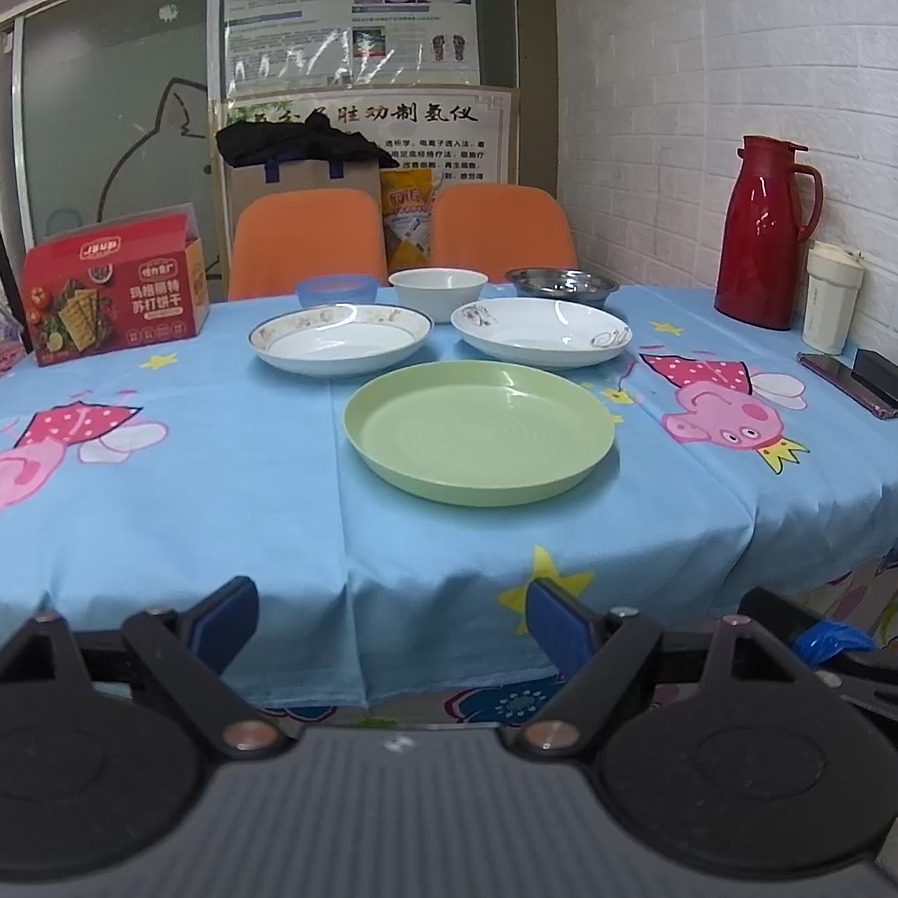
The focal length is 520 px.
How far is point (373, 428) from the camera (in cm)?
36.1
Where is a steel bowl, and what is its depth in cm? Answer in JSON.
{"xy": [593, 288], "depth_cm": 60.1}
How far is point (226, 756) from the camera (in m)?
0.06
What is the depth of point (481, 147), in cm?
141.3
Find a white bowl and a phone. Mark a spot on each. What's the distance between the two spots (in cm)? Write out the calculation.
White bowl: at (432, 291), depth ≈ 53.9 cm
Phone: at (823, 366), depth ≈ 46.2 cm
Gap across the image ≈ 48.3 cm
Depth gap = 53.9 − 46.2 = 7.7 cm
Distance = √(gap across the image² + depth gap²) = √(48.3² + 7.7²) = 48.9 cm
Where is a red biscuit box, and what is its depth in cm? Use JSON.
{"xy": [125, 282], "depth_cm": 52.0}
